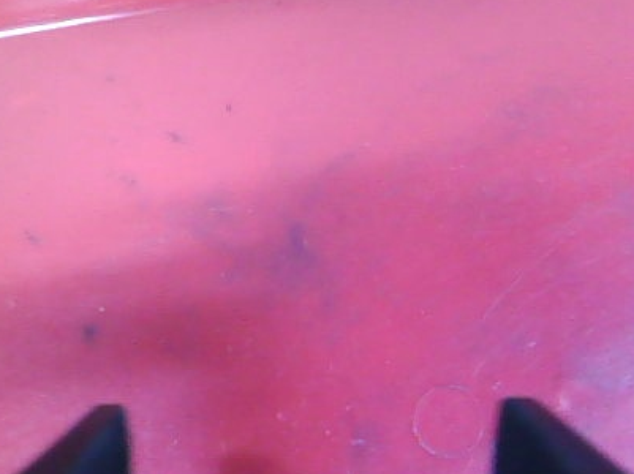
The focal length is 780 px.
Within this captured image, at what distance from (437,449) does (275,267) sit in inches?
2.32

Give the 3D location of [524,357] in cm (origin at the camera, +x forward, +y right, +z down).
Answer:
(19.3, 5.1, 3.0)

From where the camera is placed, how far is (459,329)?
19.3 centimetres

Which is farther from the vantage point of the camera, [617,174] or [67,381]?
[617,174]

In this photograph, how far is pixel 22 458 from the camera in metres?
0.179

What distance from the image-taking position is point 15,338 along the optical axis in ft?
0.605

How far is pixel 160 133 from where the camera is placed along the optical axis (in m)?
0.197

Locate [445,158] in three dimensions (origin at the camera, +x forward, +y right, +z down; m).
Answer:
(0.202, 0.033, -0.020)

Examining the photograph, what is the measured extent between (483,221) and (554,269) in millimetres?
22

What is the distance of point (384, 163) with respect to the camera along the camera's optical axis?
0.200m

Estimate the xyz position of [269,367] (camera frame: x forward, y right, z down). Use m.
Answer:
(0.188, -0.011, 0.032)

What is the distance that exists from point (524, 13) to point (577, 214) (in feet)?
0.184

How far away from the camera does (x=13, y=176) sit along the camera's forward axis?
19.2cm

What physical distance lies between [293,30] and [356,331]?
3.12 inches

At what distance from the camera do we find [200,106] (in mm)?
199

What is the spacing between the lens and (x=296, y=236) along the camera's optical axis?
7.66 inches

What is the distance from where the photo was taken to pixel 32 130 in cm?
19.4

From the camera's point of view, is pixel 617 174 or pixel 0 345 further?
pixel 617 174

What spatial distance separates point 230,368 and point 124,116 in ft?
0.225
